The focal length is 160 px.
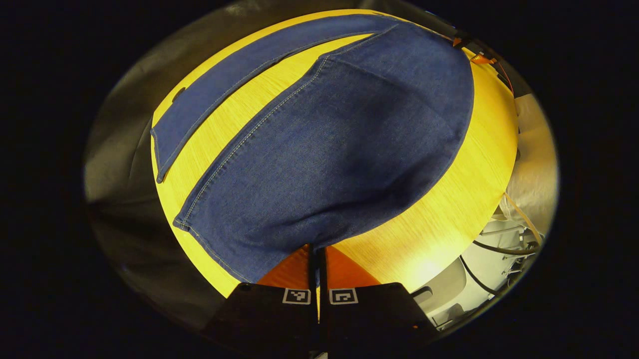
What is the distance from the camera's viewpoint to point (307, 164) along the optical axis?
14.2cm

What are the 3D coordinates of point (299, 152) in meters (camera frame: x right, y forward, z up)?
(-0.019, 0.144, 0.032)

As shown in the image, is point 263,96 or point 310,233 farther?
point 263,96

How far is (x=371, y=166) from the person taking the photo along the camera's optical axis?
5.30 inches

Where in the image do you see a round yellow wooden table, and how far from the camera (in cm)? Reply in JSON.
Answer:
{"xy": [449, 209], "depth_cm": 11.8}

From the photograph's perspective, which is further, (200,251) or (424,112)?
(200,251)

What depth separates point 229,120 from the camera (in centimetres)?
16.9

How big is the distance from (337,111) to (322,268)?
15.4 cm

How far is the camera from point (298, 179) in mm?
142

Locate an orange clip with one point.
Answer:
[480, 58]

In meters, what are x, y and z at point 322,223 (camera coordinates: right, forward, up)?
(0.003, 0.134, -0.040)

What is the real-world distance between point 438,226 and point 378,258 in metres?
0.070

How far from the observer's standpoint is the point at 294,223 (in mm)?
139

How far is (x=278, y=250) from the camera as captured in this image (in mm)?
139

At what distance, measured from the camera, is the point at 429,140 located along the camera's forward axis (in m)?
0.125

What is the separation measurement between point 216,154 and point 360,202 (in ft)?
0.581

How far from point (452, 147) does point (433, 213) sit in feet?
0.259

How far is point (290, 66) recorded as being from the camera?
0.529 feet
